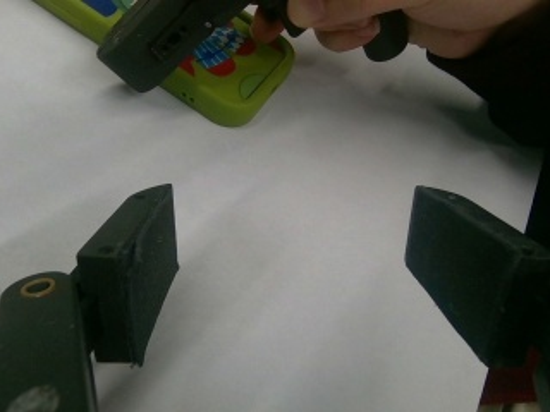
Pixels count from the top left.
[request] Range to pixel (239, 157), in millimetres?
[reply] The depth is 173 mm.
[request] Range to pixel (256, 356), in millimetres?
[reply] The depth is 130 mm.
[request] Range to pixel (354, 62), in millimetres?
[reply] The depth is 255 mm.
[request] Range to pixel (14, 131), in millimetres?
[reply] The depth is 134 mm.
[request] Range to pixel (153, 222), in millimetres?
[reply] The depth is 74 mm.
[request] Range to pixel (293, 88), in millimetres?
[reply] The depth is 214 mm.
